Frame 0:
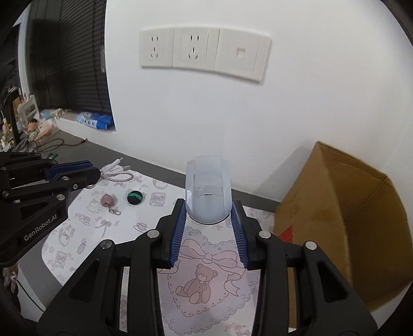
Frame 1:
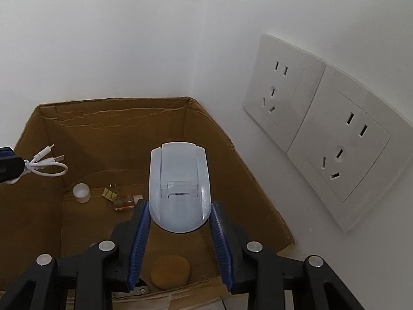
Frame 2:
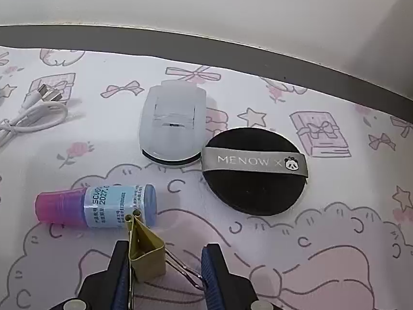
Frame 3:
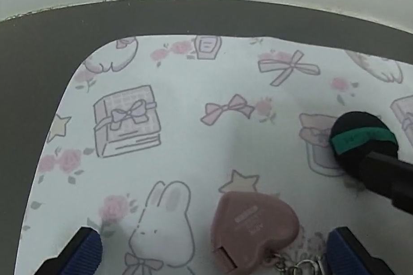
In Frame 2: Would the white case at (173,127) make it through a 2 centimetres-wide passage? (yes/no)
no

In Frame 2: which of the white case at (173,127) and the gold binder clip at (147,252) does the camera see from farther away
The white case is the more distant one.

